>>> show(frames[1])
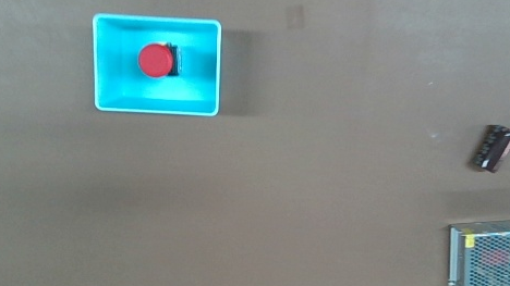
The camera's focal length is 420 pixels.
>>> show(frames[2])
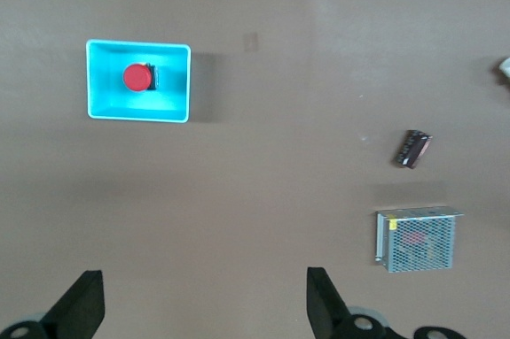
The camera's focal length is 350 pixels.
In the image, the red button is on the left.
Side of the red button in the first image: left.
